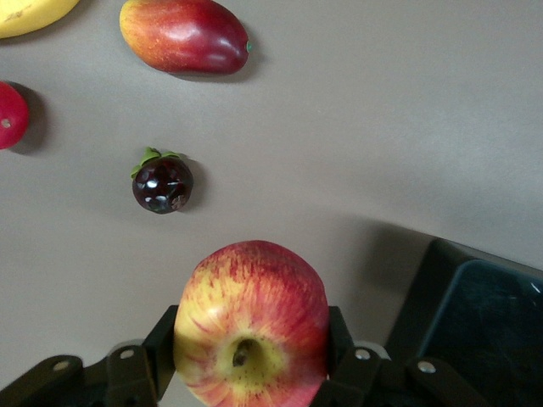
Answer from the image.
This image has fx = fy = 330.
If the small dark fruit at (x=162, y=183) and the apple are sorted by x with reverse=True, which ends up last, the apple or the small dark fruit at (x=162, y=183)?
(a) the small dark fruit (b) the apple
a
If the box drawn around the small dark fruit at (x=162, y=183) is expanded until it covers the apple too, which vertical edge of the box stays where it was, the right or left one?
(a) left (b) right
a
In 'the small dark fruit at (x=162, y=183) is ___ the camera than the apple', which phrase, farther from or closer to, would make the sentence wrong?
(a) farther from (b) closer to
b
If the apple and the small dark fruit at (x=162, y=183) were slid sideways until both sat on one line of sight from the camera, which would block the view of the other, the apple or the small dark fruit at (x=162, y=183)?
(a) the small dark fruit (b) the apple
b
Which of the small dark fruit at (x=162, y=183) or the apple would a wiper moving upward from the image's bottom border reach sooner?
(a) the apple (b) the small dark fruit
a
